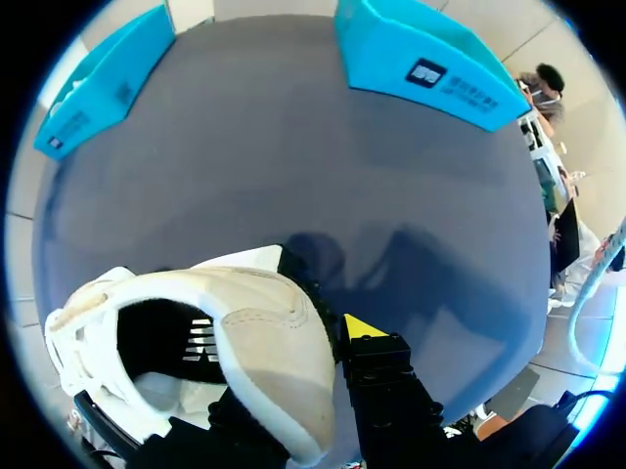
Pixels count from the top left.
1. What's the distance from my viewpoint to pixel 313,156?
235 mm
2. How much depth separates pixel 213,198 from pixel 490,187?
87 mm
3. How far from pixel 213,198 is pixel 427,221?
273 mm
